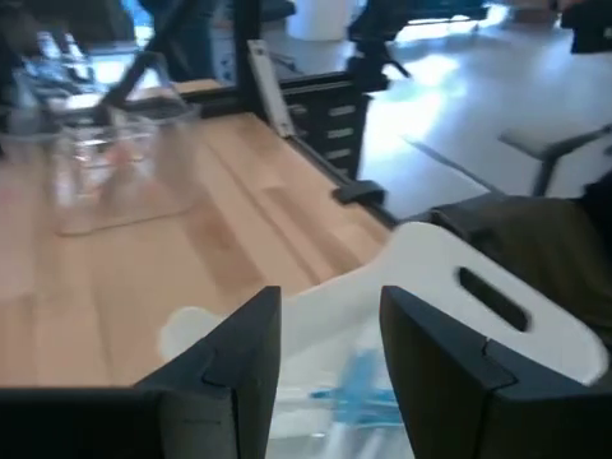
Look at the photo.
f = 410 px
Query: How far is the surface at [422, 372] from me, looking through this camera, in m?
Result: 0.079
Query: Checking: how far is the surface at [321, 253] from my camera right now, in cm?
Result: 38.6
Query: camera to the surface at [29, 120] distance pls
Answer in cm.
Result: 53.2
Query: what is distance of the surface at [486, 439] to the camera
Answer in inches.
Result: 2.3
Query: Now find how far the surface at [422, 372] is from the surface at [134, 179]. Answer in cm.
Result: 36.7
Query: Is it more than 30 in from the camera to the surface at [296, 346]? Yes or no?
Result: No.
